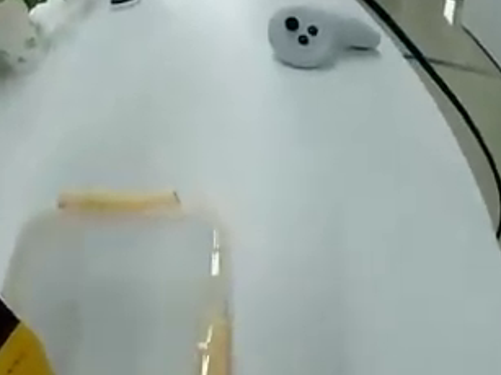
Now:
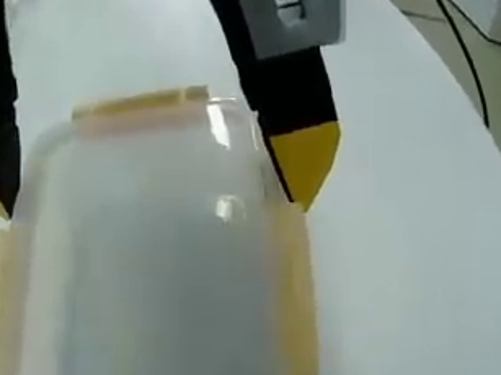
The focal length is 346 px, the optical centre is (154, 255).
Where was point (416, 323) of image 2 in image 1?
out of view
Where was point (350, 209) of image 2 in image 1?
[328, 318]
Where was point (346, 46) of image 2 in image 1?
[362, 131]
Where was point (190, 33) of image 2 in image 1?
[206, 104]
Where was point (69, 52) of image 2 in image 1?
[88, 110]
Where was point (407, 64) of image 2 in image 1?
[421, 153]
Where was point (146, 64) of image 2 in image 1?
[158, 136]
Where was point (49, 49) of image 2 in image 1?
[71, 102]
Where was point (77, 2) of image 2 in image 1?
[104, 49]
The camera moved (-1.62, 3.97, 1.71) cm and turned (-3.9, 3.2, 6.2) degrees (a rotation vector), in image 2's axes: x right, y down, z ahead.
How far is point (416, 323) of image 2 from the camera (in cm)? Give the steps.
In image 1: out of view, so can't triangulate
Depth ≈ 13.9 cm
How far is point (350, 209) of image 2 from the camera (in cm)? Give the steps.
In image 1: (328, 318)
Lens distortion: too large to triangulate
Depth ≈ 17.0 cm
